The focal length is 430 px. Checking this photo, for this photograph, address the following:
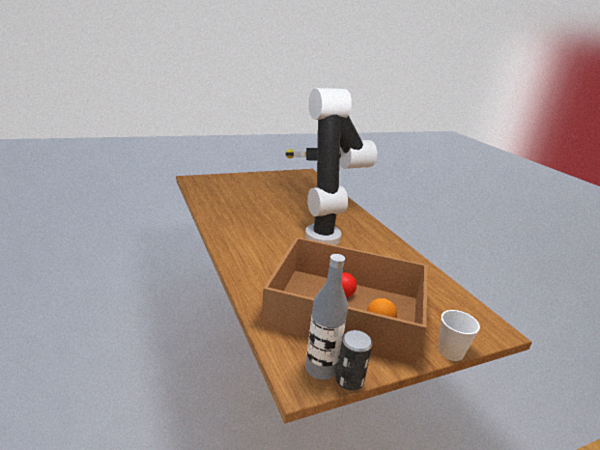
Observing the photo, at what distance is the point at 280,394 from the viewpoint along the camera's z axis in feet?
3.03

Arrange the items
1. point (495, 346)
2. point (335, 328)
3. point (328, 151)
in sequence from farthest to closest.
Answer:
point (328, 151) > point (495, 346) > point (335, 328)

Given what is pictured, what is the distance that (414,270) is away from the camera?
125.6 cm

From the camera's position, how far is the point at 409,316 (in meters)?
1.21

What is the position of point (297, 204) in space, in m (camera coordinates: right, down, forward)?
(-0.012, -0.091, 1.862)

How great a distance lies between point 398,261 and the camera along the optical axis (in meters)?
1.26

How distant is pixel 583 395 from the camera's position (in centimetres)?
194.4

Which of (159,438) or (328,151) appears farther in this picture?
(159,438)

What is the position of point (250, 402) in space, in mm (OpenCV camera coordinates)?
(-201, 724, 1744)

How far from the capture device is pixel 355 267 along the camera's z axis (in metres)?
1.31

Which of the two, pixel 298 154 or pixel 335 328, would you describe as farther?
pixel 298 154

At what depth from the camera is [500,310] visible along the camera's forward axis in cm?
248.4

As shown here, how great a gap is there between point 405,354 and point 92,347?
1.52m

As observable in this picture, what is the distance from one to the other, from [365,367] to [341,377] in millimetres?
59

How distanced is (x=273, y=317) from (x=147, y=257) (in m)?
1.79

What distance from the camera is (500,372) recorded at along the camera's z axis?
6.656 feet

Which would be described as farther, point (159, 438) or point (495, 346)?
point (159, 438)

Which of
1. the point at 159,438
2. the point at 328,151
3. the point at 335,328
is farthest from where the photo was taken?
the point at 159,438

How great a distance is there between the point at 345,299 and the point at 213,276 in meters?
1.74

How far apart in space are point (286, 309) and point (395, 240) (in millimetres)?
703

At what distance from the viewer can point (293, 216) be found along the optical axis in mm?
1743

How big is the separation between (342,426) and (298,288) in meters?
0.74

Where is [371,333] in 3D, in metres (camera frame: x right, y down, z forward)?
(0.173, 0.263, 1.033)
